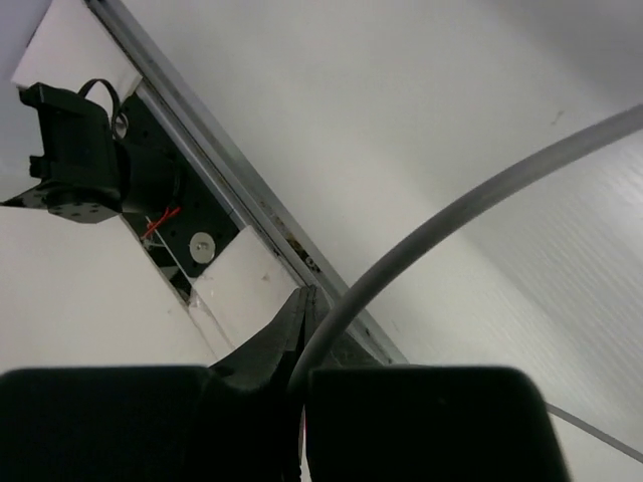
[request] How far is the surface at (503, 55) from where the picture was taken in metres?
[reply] 0.264 meters.
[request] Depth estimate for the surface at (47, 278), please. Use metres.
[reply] 0.489 meters.
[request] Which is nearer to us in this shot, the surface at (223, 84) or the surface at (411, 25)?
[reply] The surface at (411, 25).
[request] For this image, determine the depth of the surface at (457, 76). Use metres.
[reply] 0.277 meters.
